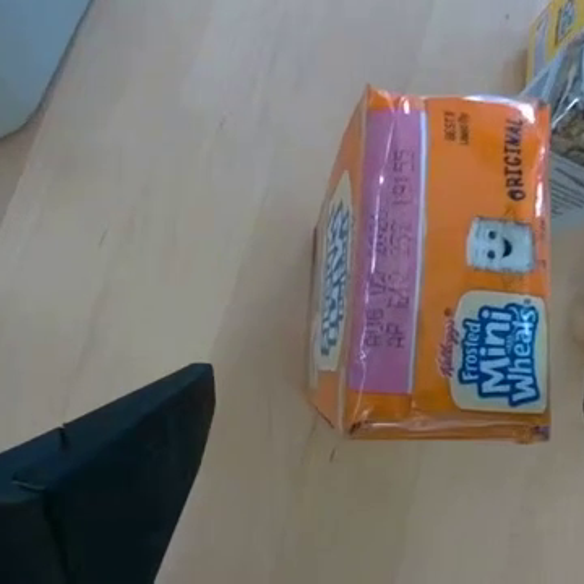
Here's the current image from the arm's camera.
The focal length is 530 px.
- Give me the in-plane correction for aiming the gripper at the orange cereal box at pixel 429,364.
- right: 0.5 centimeters / up: 1.1 centimeters
